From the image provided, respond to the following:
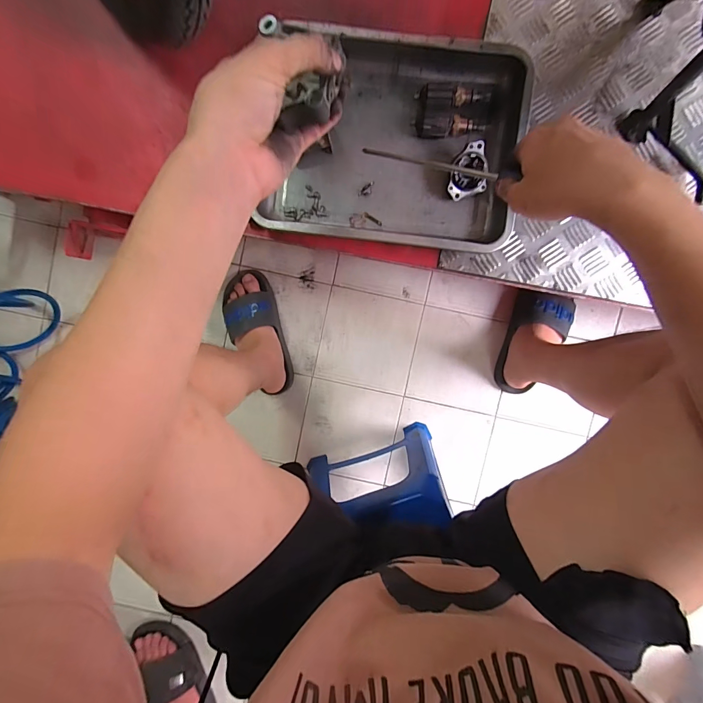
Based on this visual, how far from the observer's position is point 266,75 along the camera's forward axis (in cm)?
20.9

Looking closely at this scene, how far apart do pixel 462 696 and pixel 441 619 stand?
5.8 centimetres

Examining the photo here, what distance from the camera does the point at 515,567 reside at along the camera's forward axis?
379mm

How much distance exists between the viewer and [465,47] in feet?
1.695

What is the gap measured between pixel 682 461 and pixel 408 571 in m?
0.242

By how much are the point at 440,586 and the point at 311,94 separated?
0.413 metres

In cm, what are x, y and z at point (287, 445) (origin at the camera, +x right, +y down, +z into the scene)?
(-14.0, 20.5, 79.1)

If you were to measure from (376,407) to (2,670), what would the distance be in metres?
0.662

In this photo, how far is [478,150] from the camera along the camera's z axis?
1.703ft

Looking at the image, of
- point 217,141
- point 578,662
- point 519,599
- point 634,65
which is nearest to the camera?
point 217,141

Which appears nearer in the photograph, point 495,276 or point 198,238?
point 198,238

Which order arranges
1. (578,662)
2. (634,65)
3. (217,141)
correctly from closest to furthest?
(217,141), (578,662), (634,65)

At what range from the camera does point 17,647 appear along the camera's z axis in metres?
0.162

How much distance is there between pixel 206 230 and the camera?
0.219 meters

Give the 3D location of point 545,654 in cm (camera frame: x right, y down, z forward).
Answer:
(13.3, 20.7, 24.7)

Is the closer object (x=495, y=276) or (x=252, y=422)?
(x=495, y=276)

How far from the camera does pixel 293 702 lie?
23.3 centimetres

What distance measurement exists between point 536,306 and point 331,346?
1.365 ft

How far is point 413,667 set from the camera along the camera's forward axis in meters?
0.268

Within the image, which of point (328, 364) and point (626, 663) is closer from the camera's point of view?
point (626, 663)

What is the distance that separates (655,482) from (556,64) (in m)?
0.608

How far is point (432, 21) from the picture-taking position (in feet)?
1.836

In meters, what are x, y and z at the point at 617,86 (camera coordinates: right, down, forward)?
(0.407, -0.406, 0.553)
